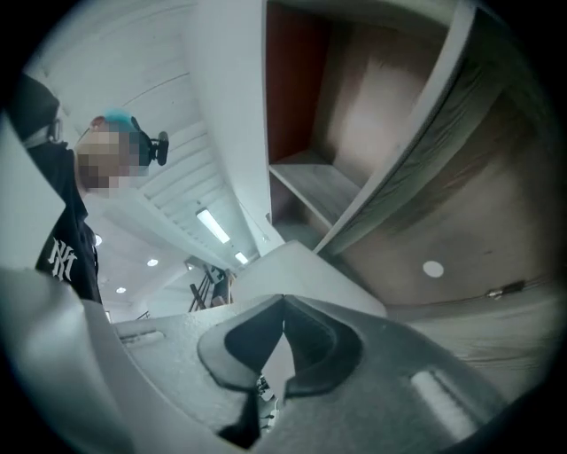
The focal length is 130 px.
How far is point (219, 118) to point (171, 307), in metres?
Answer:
3.491
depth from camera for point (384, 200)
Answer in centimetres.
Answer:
22.7
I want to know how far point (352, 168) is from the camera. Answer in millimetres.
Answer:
256
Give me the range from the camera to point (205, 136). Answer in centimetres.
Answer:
136.1
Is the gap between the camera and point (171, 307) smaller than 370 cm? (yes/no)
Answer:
yes
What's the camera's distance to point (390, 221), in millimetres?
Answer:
247
